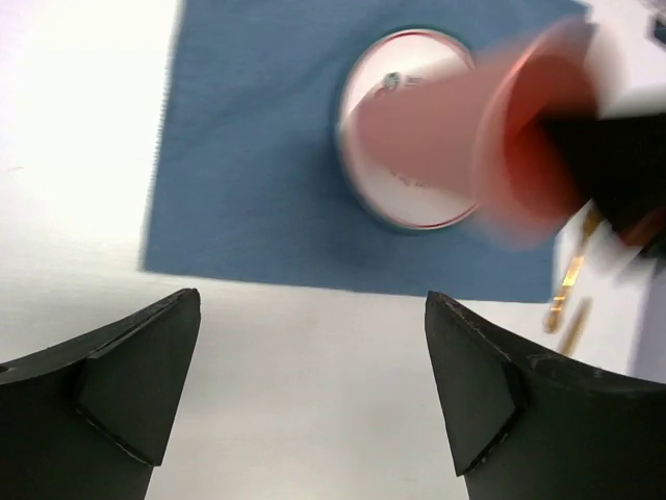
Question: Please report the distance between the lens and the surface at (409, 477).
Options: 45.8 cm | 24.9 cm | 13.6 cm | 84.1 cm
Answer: 45.8 cm

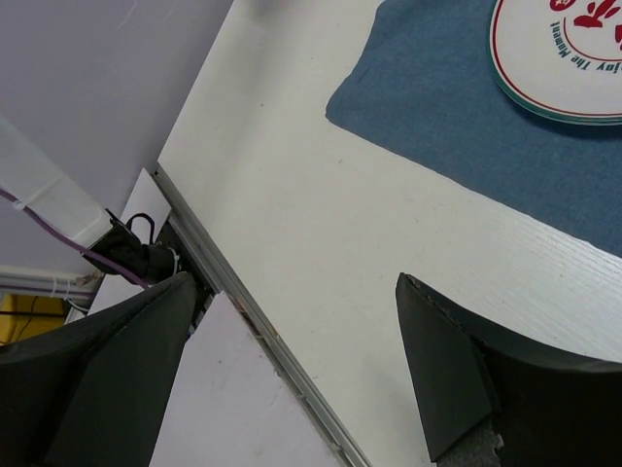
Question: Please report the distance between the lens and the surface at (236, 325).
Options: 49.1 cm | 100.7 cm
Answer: 49.1 cm

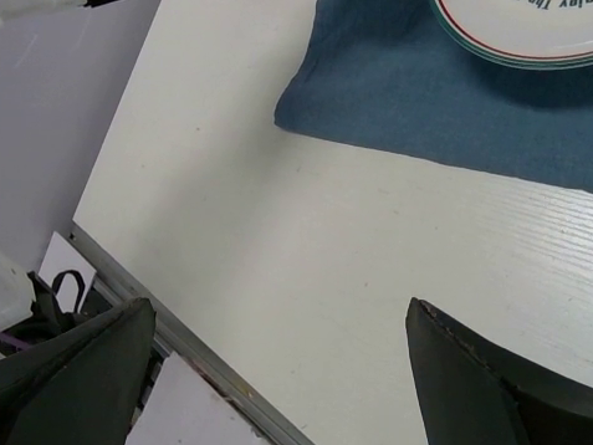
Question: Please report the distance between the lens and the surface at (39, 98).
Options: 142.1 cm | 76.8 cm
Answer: 76.8 cm

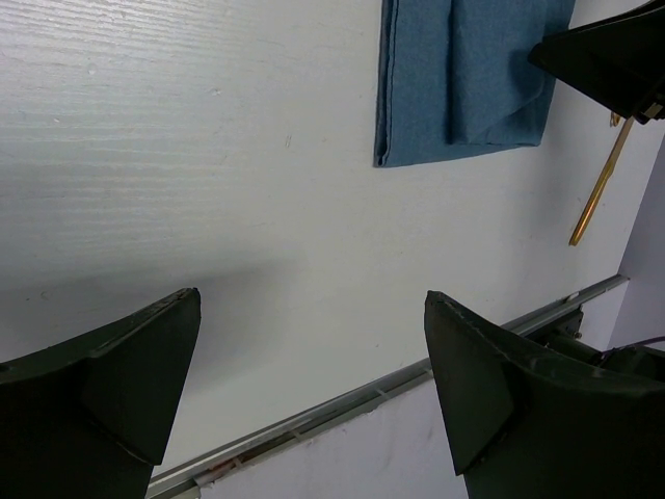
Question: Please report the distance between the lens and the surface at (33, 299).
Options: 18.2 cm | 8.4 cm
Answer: 18.2 cm

